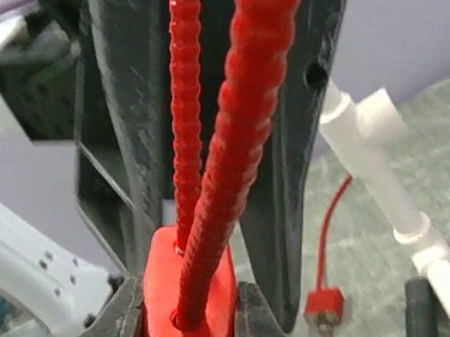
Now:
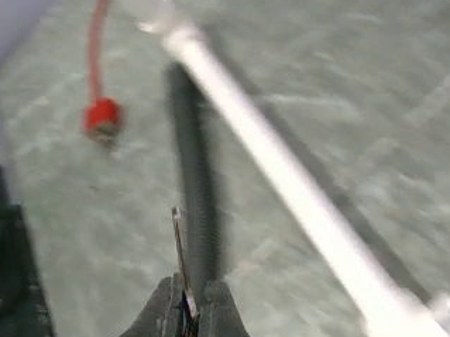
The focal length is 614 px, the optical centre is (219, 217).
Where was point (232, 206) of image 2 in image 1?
out of view
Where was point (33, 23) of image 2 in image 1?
hidden
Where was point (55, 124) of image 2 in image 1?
hidden
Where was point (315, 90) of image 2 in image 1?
out of view
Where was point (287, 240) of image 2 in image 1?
out of view
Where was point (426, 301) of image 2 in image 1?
out of view
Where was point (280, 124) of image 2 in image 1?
out of view
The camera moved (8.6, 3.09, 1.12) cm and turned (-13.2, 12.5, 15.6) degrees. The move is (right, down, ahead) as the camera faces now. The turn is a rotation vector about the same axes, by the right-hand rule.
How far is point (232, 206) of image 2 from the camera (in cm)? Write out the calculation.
In image 1: out of view, so can't triangulate
Depth ≈ 46.0 cm
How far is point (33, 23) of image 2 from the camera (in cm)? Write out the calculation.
In image 1: hidden, so can't triangulate
Depth ≈ 79.8 cm
